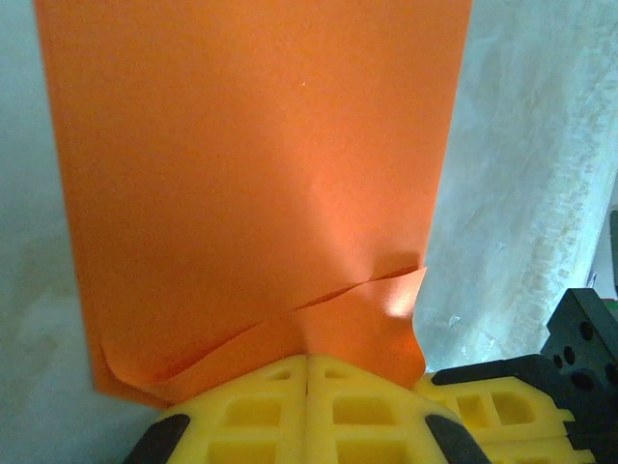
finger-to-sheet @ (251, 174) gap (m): 0.053
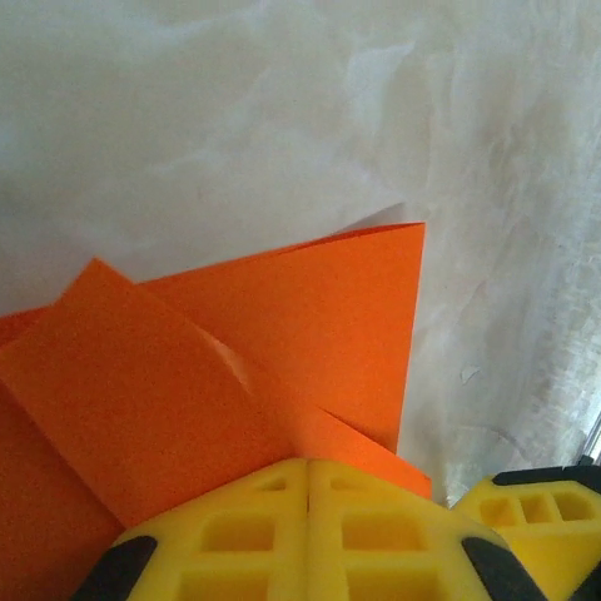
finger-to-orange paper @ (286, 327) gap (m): 0.034
